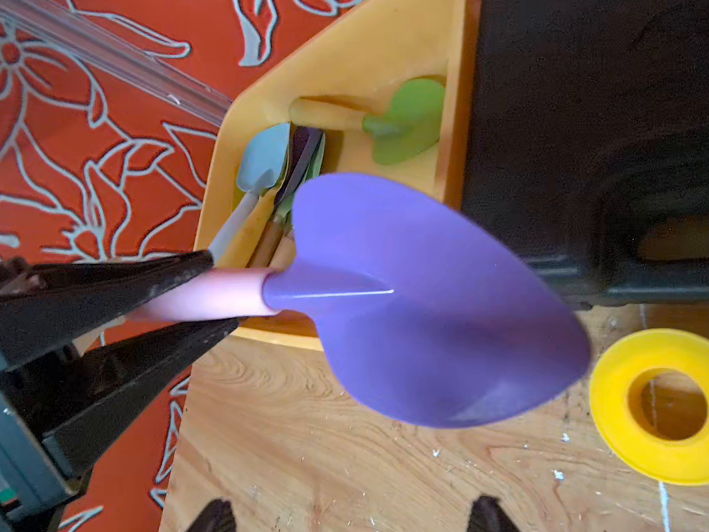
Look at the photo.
Query: Compared to the yellow tape roll, does the smooth pink handle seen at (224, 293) lie to the left or the right in this wrist-camera image?
Result: left
Query: To get the yellow tape roll to the smooth pink handle, which way does it have to go in the frame: down or up?
Result: up
Query: moving the gripper 4.1cm forward: do the fingertips end up past the yellow tape roll? Reply YES or NO.
Result: NO
Query: Does a forward move of 5.1cm leave the gripper's fingertips short of the smooth pink handle? Reply YES or NO.
Result: YES
